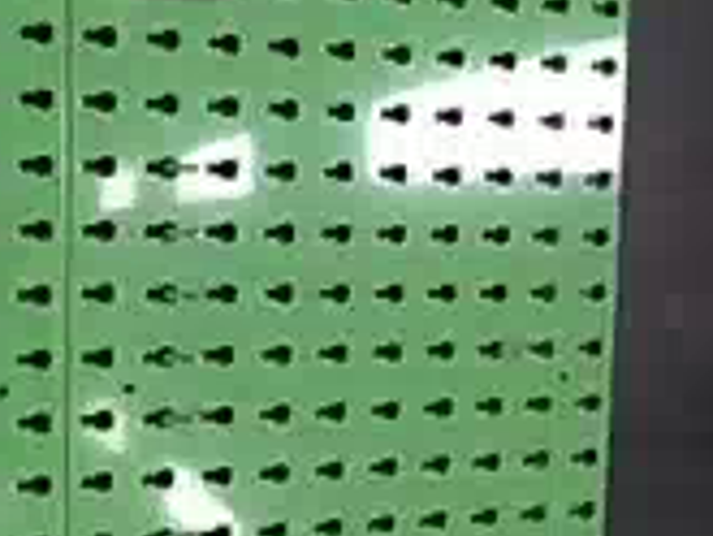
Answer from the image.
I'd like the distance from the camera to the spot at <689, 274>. 102 cm
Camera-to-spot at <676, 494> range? 104 cm
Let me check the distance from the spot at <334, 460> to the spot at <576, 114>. 37 cm
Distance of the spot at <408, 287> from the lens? 82 cm
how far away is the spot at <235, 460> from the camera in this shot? 76 cm
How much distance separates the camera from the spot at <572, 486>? 90 cm
